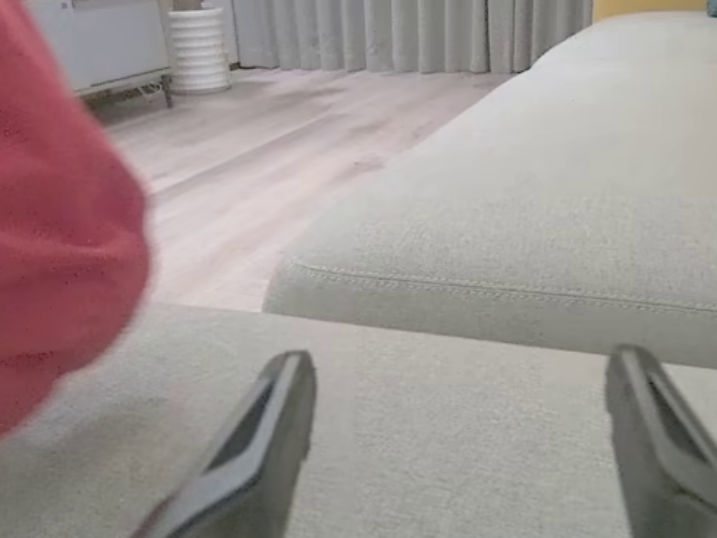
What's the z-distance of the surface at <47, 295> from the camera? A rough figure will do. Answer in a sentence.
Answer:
The depth of the surface at <47, 295> is 0.29 metres.
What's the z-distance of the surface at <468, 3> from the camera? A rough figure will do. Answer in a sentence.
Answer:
The depth of the surface at <468, 3> is 3.68 metres.
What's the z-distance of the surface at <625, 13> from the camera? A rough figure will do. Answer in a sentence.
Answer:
The depth of the surface at <625, 13> is 2.53 metres.
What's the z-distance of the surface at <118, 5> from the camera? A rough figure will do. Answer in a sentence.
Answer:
The depth of the surface at <118, 5> is 2.96 metres.
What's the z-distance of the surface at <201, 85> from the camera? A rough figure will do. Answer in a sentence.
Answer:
The depth of the surface at <201, 85> is 3.54 metres.
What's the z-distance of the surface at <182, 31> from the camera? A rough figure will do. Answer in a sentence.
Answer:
The depth of the surface at <182, 31> is 3.42 metres.
